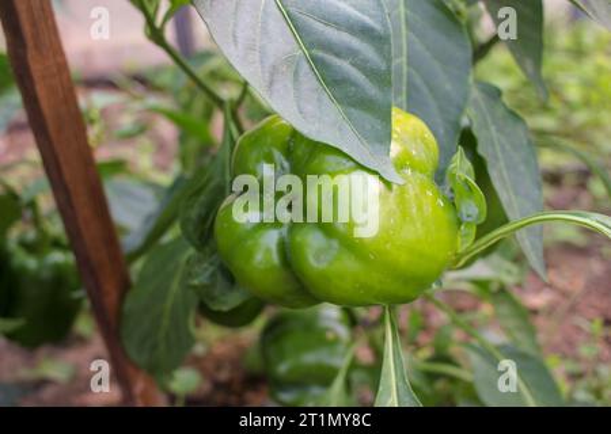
[INFO] the large dark green leaf located at x=509, y=163 z distance from camera (mm): 521
[INFO] range to the large green pepper located at x=334, y=242 (mm): 435
[INFO] measured depth of the surface at x=279, y=25 (mm): 433
[INFO] the large green pepper located at x=334, y=242 → the large dark green leaf located at x=509, y=163 length (mm): 125
[INFO] farther from camera (the surface at x=511, y=319 vs the surface at x=30, y=0): surface at x=511, y=319
[INFO] depth at the surface at x=317, y=220 (mm): 438
[INFO] est. distance the surface at x=279, y=25 to the surface at x=30, y=0 (mm): 133
